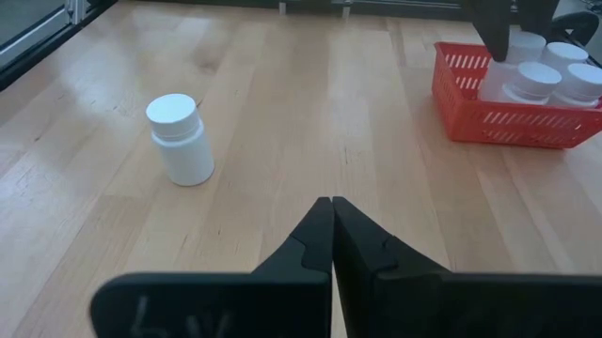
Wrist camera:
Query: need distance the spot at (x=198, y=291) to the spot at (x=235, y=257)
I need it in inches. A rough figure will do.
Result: roughly 8 in
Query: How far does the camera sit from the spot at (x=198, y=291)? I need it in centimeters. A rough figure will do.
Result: roughly 4 cm
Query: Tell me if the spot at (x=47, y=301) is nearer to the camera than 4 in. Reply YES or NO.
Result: NO
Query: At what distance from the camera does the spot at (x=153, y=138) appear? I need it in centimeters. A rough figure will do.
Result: roughly 23 cm
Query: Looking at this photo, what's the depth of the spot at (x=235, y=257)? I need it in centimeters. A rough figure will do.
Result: roughly 22 cm
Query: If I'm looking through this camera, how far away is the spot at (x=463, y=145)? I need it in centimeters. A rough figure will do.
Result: roughly 31 cm
